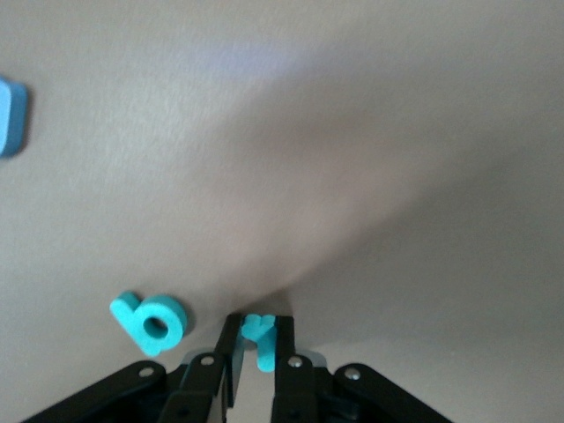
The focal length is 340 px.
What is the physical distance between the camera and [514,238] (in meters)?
0.144

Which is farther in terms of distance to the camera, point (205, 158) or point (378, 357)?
point (378, 357)

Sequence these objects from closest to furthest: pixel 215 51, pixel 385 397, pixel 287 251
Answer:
1. pixel 385 397
2. pixel 215 51
3. pixel 287 251

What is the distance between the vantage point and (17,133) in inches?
5.27

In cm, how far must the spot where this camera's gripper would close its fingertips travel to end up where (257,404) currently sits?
3.8

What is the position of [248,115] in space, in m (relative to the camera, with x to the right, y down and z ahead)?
(-0.014, -0.038, 0.133)

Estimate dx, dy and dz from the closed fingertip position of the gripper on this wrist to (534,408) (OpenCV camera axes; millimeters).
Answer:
(134, 37, 3)

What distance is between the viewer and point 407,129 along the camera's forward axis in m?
0.133

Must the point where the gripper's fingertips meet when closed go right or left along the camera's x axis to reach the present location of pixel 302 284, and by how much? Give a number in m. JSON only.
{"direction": "right", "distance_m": 0.019}

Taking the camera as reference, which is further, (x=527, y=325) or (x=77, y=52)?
(x=527, y=325)

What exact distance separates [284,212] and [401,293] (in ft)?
0.210

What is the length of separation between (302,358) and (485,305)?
0.091 metres

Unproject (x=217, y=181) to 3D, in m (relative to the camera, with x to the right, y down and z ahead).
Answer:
(-0.028, -0.013, 0.141)

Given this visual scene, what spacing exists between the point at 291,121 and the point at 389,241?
0.065 metres

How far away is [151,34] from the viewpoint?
0.127m

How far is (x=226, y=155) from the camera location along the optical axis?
0.452 ft

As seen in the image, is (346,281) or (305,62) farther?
(346,281)

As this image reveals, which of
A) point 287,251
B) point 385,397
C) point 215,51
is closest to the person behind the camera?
point 385,397

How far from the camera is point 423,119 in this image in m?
0.132

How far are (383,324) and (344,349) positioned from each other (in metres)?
0.022

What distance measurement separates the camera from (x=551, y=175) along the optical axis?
0.448ft

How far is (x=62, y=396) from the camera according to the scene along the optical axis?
0.563ft

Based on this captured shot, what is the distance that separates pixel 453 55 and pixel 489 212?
0.213 ft

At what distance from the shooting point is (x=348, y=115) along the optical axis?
0.132m

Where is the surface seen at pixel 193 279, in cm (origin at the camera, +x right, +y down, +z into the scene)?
(-4.1, 3.0, 15.3)

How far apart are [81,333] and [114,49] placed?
128 mm

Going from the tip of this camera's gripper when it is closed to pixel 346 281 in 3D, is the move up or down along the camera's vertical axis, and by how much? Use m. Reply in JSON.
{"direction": "up", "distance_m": 0.029}
